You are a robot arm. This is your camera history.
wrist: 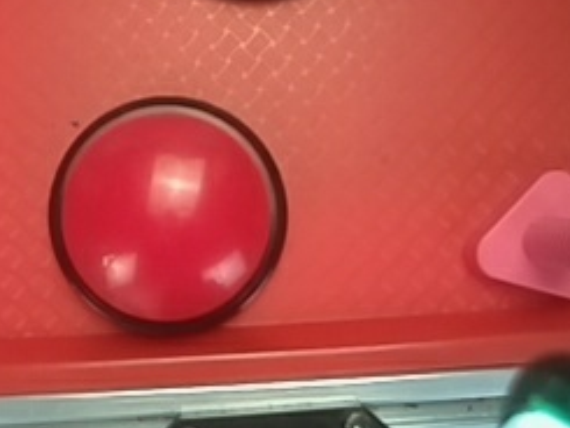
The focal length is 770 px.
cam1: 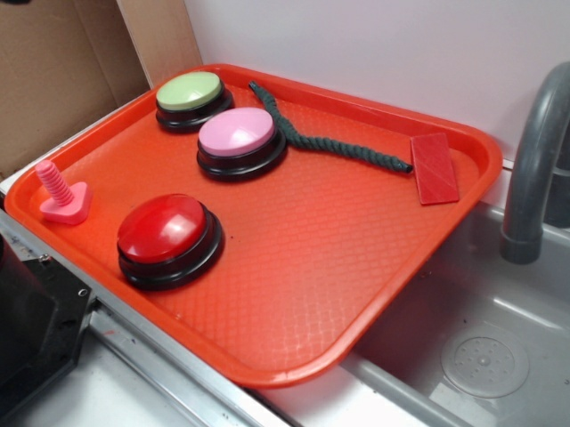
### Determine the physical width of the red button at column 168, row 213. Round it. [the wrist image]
3 inches.

